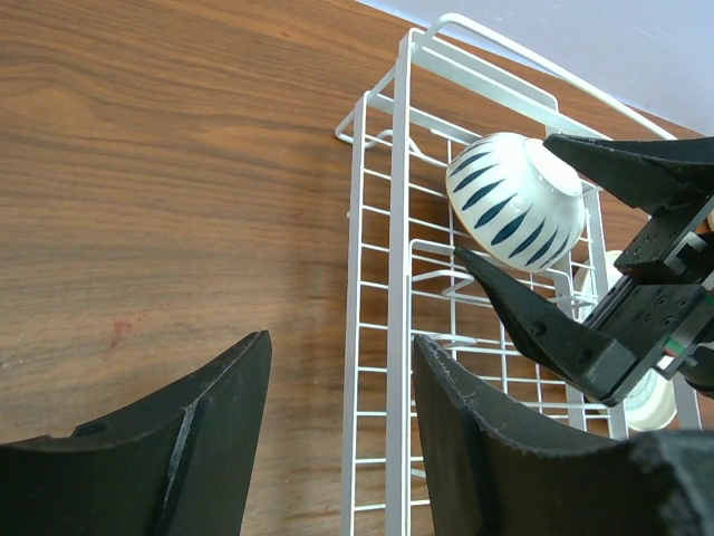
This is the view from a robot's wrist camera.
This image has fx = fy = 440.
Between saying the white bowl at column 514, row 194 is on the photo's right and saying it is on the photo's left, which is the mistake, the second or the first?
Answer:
the second
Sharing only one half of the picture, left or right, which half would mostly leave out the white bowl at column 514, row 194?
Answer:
left
